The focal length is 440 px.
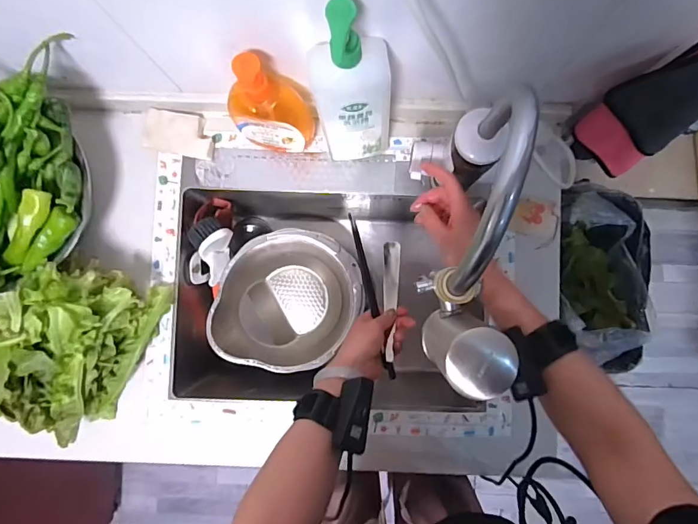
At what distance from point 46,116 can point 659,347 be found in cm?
166.6

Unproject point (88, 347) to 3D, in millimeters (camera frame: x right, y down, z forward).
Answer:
(-325, 107, 572)

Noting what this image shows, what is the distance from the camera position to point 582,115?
59.0 centimetres

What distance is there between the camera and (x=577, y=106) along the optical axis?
591 mm

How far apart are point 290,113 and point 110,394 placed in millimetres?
458

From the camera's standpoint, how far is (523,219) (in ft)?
2.027

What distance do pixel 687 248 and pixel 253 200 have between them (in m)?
1.348

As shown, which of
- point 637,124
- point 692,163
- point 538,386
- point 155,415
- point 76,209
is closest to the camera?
point 538,386

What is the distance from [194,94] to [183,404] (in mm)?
445

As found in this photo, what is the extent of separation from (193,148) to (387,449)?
520 mm

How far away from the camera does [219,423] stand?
2.112ft

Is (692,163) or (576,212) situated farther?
(692,163)

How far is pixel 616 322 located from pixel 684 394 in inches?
36.10

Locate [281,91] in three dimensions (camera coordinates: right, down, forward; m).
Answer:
(-0.087, -0.220, 0.574)

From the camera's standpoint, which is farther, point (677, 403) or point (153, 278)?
point (677, 403)

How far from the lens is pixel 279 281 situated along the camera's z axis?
832 millimetres

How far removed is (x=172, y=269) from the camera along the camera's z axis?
66.3 centimetres

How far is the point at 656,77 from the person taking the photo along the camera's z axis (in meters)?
0.481

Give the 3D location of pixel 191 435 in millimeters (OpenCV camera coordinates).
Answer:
(-226, 251, 650)

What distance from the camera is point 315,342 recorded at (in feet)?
2.652

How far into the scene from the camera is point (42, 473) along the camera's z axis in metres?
1.057

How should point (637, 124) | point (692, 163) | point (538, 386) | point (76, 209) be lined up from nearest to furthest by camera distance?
1. point (538, 386)
2. point (637, 124)
3. point (76, 209)
4. point (692, 163)
